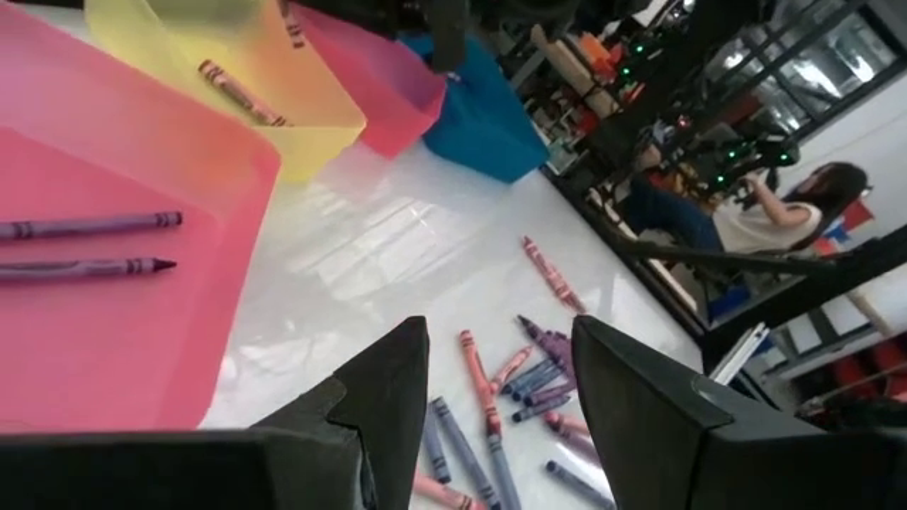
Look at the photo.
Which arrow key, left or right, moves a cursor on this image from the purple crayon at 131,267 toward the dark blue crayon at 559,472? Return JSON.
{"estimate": "right"}
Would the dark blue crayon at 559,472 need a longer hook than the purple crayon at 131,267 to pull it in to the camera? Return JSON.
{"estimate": "yes"}
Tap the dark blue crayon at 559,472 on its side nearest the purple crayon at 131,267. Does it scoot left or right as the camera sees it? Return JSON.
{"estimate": "right"}
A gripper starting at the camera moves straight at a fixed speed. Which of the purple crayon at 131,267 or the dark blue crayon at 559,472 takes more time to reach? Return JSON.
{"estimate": "the dark blue crayon"}
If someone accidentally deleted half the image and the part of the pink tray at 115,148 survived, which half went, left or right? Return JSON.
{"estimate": "right"}
